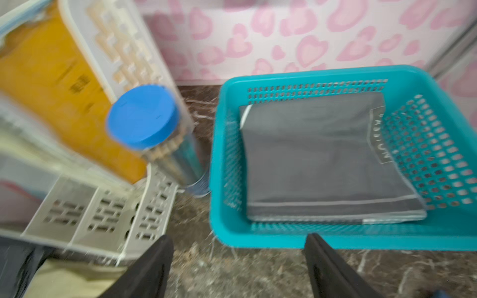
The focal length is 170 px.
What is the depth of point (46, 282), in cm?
27.7
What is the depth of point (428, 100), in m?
0.265
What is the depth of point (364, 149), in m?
0.291
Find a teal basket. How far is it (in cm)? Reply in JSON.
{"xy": [428, 132], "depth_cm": 26.6}
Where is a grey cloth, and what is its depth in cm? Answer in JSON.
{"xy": [323, 174], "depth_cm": 28.3}
